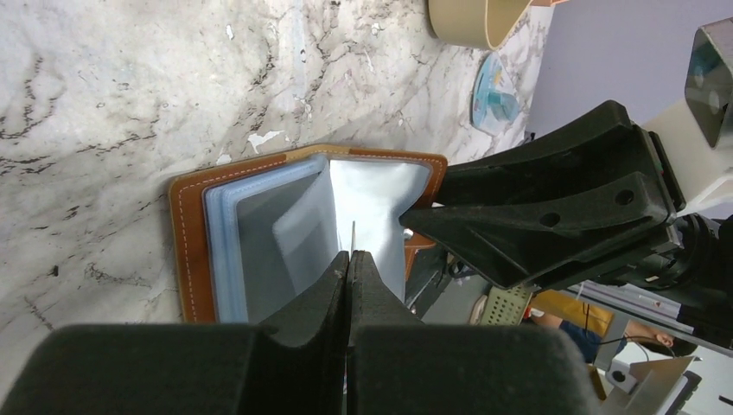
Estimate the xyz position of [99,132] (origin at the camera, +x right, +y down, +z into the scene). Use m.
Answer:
(-0.081, -0.024, 0.110)

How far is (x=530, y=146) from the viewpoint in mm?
215

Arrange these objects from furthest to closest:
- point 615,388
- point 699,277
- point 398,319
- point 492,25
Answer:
1. point 615,388
2. point 492,25
3. point 699,277
4. point 398,319

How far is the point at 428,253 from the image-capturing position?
413mm

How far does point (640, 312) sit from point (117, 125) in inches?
32.00

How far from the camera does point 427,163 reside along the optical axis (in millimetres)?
204

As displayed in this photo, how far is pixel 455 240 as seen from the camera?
0.726 ft

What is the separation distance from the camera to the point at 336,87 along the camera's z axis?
0.645 feet

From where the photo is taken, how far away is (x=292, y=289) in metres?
0.206

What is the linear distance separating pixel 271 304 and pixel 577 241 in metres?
0.158

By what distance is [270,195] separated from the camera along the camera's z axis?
16.8 centimetres

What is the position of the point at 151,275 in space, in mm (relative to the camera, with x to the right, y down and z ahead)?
(-82, 24, 140)

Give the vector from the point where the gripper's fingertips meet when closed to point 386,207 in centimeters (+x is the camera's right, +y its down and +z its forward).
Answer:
(1.7, -2.1, 6.5)

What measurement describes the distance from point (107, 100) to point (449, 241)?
17.5 centimetres

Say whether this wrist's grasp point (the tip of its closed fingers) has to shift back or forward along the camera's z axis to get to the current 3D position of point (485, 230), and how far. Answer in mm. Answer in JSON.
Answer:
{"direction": "forward", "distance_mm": 57}

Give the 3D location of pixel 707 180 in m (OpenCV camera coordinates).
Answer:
(0.147, -0.014, 0.161)

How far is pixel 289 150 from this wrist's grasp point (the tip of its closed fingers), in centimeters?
6.4

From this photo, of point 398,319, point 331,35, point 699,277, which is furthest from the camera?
point 699,277

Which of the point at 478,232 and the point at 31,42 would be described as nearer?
the point at 31,42

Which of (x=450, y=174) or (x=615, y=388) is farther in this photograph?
(x=615, y=388)

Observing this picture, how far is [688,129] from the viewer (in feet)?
0.579

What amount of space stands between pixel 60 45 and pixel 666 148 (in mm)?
246

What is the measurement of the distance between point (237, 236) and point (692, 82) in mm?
220

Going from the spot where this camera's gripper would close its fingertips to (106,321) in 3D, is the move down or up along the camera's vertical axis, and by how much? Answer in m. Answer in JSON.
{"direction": "down", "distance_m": 0.020}

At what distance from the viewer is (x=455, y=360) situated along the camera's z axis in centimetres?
3.2

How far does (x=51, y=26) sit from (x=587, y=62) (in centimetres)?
72.4

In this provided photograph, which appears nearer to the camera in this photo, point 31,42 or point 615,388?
point 31,42
